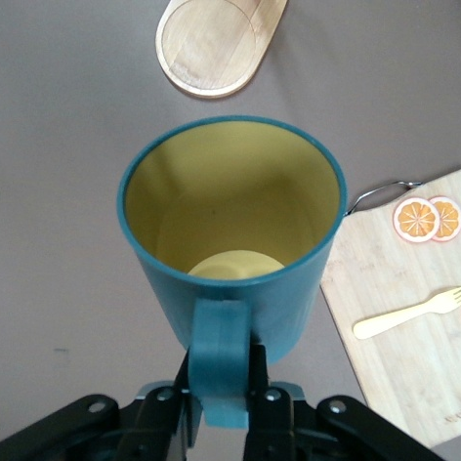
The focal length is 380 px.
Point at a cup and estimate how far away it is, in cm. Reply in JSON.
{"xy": [230, 202], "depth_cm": 19.7}
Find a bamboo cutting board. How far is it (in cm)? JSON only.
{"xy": [437, 378], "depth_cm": 50.0}
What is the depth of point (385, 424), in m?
0.104
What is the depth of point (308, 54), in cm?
49.8
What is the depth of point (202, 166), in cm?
17.7
